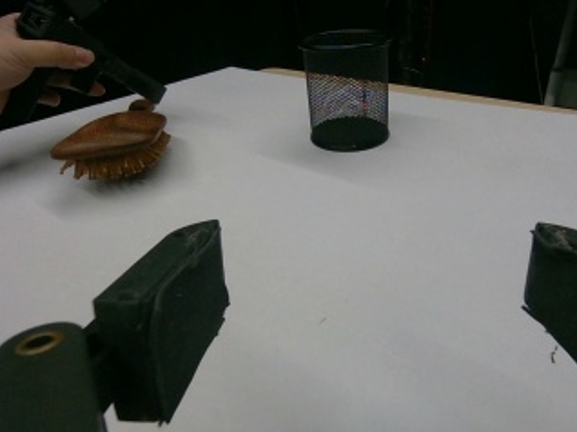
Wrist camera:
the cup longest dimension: 12.4 centimetres
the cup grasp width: 7.6 centimetres
